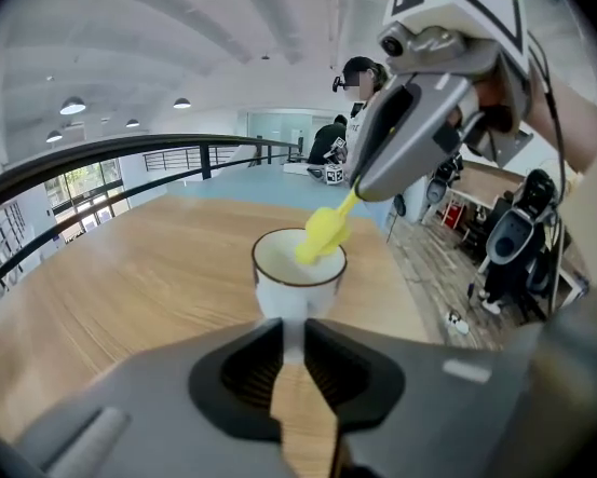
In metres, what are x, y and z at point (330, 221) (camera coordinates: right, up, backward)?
(0.028, 0.015, -0.138)

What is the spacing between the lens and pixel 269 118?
4.753 m

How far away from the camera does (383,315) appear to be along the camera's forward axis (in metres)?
0.192

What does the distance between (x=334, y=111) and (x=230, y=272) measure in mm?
5608

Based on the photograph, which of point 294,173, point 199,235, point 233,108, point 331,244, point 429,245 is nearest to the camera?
point 331,244

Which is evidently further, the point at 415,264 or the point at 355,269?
the point at 415,264

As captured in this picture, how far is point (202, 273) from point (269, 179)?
0.781 metres

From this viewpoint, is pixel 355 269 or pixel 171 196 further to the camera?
pixel 171 196

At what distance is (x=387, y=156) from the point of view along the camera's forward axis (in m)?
0.097

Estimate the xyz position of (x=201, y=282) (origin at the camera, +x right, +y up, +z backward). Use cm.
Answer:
(-14.1, -6.4, -21.1)

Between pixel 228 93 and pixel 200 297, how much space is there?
254.46 inches

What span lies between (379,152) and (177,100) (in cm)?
609.5

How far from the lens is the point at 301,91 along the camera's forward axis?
3.807 metres

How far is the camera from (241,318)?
6.81 inches

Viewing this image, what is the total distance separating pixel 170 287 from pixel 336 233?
23.6 cm

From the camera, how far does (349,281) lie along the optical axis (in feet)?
0.802

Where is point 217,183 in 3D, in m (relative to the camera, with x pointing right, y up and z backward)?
(-0.406, 0.279, -0.737)

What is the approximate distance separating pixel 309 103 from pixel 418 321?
18.602 ft

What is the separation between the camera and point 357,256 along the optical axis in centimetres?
30.4

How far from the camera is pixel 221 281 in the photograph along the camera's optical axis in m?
0.218

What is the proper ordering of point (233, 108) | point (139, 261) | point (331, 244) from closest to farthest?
1. point (331, 244)
2. point (139, 261)
3. point (233, 108)

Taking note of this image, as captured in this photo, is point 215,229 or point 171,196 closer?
point 215,229

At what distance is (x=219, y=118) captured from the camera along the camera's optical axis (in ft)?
14.595
